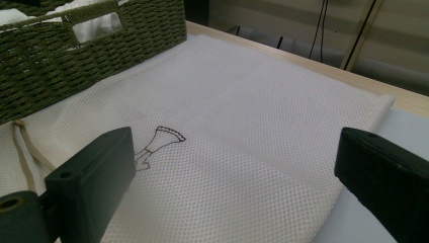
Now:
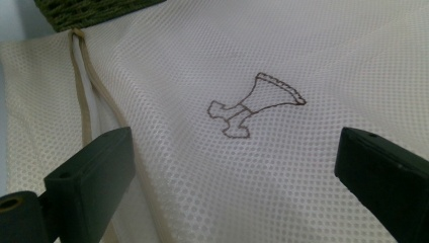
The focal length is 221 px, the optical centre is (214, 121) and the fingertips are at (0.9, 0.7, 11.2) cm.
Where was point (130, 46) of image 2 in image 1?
[62, 125]
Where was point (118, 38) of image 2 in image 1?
[53, 121]
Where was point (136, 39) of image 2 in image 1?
[67, 119]
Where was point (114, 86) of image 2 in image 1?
[52, 155]
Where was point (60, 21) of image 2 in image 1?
[1, 116]
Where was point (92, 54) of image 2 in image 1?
[32, 136]
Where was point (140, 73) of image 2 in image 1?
[71, 142]
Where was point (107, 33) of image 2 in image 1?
[44, 119]
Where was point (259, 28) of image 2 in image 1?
[158, 96]
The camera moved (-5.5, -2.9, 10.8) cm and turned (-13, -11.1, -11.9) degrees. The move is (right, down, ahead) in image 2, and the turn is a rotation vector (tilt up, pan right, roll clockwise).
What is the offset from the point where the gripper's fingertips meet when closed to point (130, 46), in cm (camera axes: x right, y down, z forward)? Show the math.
Match in image 1: (62, 125)
Lens distortion: small
Without the rotation = (62, 125) rotated by (13, 11.1, 11.9) degrees = (121, 51)
Shift in x = 121 - 130 = -9 px, too small to triangulate
Depth ≈ 23.5 cm
Right of the camera = (x - centre x) * depth / focal length = (130 - 214) * 23.5 / 221 = -8.9 cm
Down from the camera = (y - centre y) * depth / focal length = (46 - 121) * 23.5 / 221 = -8.0 cm
Offset = (right, down, depth) - fingertips = (-8.9, -8.0, 23.5) - (0.9, 0.7, 11.2) = (-9.8, -8.7, 12.3) cm
Between the fingers? no
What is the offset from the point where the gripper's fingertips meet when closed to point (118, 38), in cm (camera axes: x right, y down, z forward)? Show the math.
Match in image 1: (53, 121)
Lens distortion: small
Without the rotation = (53, 121) rotated by (13, 11.1, 11.9) degrees = (114, 46)
Shift in y = 46 - 38 = 8 px, too small to triangulate
Depth ≈ 24.3 cm
Right of the camera = (x - centre x) * depth / focal length = (118 - 214) * 24.3 / 221 = -10.6 cm
Down from the camera = (y - centre y) * depth / focal length = (38 - 121) * 24.3 / 221 = -9.1 cm
Offset = (right, down, depth) - fingertips = (-10.6, -9.1, 24.3) - (0.9, 0.7, 11.2) = (-11.5, -9.8, 13.1) cm
Between the fingers? no
